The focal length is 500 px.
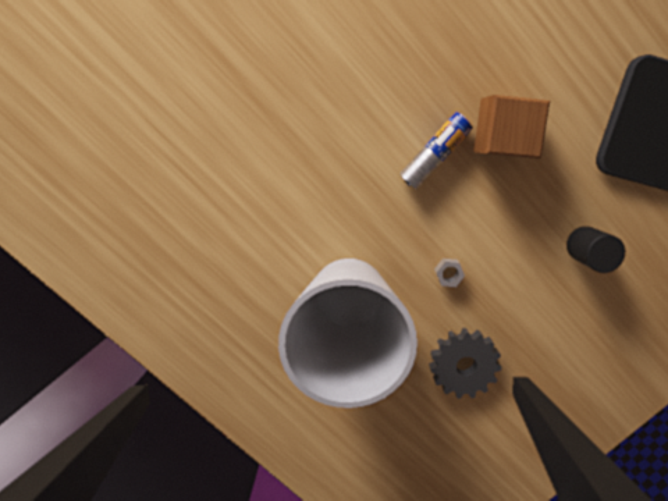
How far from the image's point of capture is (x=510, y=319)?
1.069 feet

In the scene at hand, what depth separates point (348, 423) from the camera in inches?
13.66

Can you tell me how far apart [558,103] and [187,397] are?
0.31 metres

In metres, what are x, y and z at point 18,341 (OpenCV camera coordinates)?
(-0.431, 0.125, 0.725)

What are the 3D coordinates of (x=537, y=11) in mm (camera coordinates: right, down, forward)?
(120, -140, 283)

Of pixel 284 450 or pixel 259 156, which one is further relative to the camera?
pixel 284 450

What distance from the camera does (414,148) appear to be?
0.30 m

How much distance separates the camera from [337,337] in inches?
12.27

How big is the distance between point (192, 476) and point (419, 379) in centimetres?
57.3

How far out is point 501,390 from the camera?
1.108ft

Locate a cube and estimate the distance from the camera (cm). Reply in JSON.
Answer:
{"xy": [511, 125], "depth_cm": 26.7}

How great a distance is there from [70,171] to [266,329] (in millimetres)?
152

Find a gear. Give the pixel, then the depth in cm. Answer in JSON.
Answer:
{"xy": [462, 350], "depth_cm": 32.2}

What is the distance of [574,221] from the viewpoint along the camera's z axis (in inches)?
12.19

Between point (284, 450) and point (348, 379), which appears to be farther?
point (284, 450)

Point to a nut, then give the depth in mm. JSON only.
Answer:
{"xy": [454, 279], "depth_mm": 316}

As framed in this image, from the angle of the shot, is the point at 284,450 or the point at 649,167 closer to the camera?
the point at 649,167

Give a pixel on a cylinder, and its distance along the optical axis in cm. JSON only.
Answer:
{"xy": [596, 249], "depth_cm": 28.2}

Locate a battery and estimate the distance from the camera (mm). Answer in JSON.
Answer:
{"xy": [436, 150], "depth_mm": 289}

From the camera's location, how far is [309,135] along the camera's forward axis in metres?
0.30

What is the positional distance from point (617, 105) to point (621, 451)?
64.0cm

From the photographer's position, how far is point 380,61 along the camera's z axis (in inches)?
11.54

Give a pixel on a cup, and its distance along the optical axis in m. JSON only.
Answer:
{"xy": [347, 337], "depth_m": 0.313}
